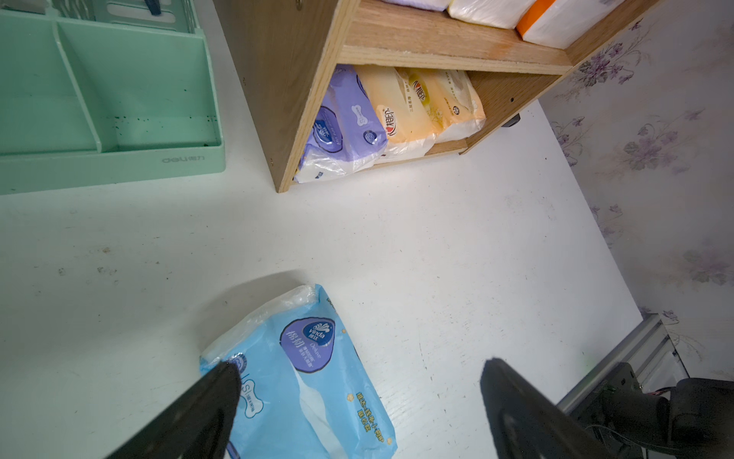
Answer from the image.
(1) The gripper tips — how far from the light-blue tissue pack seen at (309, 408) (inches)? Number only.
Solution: 4.8
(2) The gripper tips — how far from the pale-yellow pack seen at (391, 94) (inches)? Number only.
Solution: 11.0
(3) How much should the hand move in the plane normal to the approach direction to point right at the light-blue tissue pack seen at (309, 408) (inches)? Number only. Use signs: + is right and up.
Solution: -1.5, -4.1
